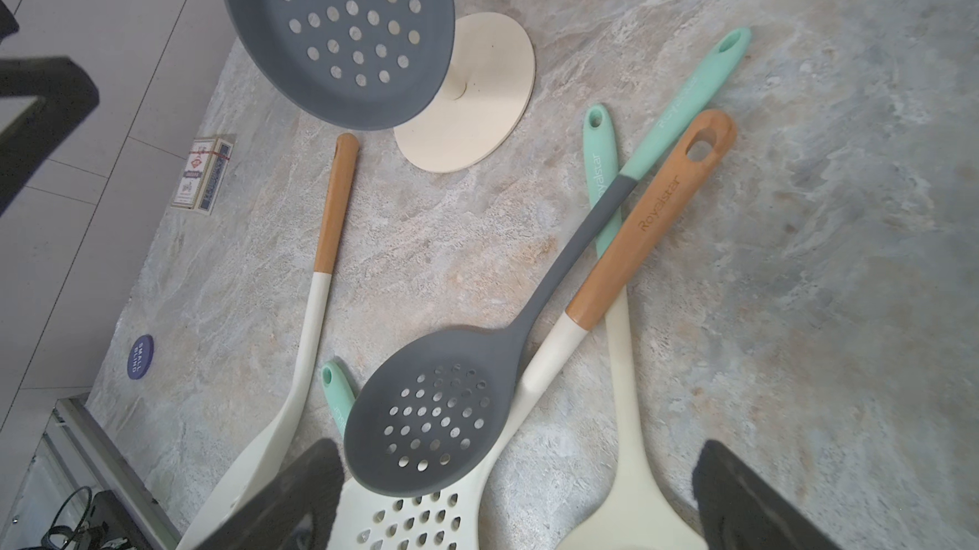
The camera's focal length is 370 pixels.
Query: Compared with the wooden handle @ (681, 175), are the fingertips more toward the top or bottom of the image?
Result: bottom
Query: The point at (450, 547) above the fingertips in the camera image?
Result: no
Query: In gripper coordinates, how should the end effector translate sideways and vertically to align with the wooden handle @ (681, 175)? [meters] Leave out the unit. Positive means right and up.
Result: 0.084, 0.031
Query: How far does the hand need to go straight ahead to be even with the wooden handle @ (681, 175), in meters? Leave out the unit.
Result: 0.124
